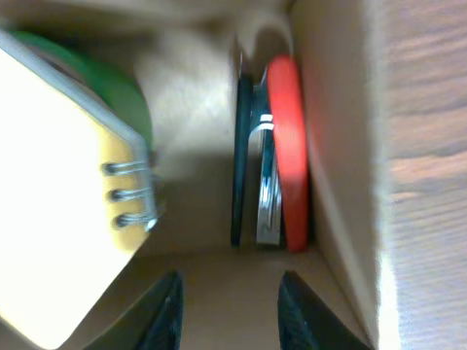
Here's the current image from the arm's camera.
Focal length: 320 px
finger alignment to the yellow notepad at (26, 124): 5.6 centimeters left / 4.6 centimeters up.
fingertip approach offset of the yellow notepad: 1.5 centimeters.
